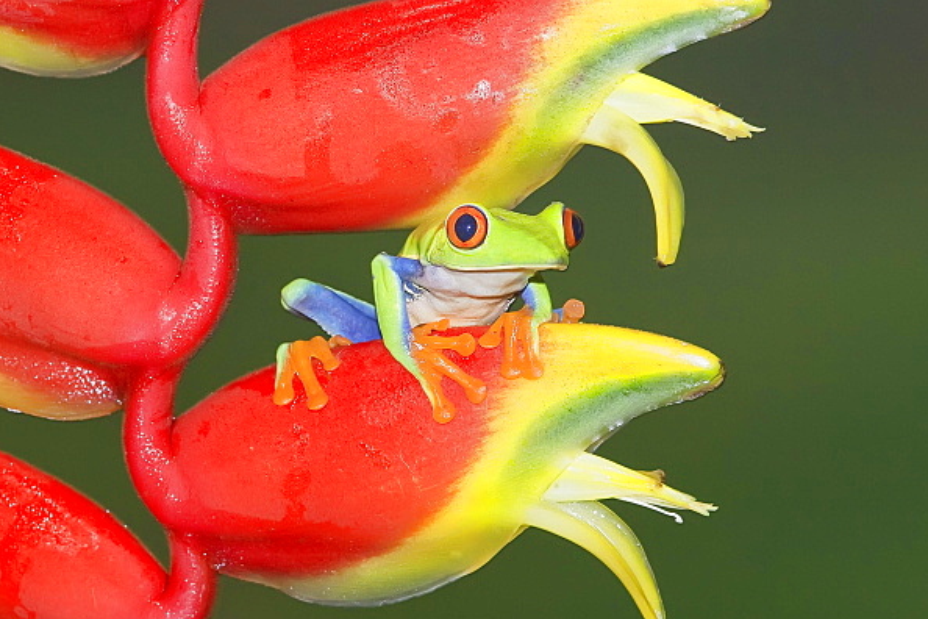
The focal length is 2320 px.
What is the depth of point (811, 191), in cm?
34.4
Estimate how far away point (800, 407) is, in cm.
34.7
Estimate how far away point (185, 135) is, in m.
0.284
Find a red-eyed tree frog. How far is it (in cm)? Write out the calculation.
Location: (439, 302)
Opposite edges: (277, 364), (580, 239)
Apparent span = √((580 - 277)² + (364 - 239)²) = 328 px
Actual span ≈ 4.0 cm
Depth = focal length · actual span / apparent span = 2320 · 4.0 / 328 = 28.3 cm
